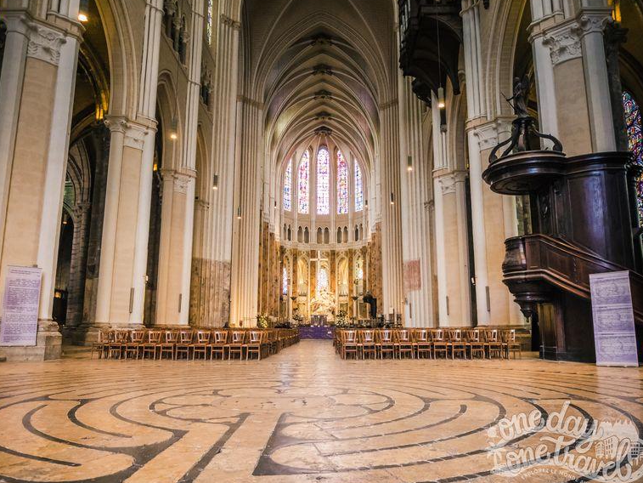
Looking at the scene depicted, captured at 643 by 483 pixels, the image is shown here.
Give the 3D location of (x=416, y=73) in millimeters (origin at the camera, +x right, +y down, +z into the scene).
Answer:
(3467, -6115, 16399)

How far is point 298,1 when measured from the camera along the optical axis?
101ft

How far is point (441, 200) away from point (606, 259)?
8970mm

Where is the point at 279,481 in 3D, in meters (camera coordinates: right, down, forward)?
(-0.19, 1.08, 2.03)

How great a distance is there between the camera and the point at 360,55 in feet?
111

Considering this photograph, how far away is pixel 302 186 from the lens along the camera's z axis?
52.3m

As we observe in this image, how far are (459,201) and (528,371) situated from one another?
1013 centimetres

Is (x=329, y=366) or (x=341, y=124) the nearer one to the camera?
(x=329, y=366)

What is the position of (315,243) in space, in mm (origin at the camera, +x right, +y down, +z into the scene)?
(-681, 242, 51188)

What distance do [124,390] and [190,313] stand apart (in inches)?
563

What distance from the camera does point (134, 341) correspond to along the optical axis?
35.2ft

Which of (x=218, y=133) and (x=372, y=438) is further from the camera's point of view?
(x=218, y=133)

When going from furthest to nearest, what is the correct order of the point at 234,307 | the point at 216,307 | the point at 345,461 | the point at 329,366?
the point at 234,307
the point at 216,307
the point at 329,366
the point at 345,461

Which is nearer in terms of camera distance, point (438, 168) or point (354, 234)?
point (438, 168)

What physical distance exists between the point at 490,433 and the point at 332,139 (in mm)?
50629

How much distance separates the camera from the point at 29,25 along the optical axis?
8.79 meters

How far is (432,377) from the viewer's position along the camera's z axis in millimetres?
6429

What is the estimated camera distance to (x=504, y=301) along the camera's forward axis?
12024 millimetres

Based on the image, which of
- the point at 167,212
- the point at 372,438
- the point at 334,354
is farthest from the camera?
the point at 167,212

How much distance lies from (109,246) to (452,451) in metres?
11.6

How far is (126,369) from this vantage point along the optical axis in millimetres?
7542

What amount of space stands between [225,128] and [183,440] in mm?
20470

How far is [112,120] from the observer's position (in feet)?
41.2
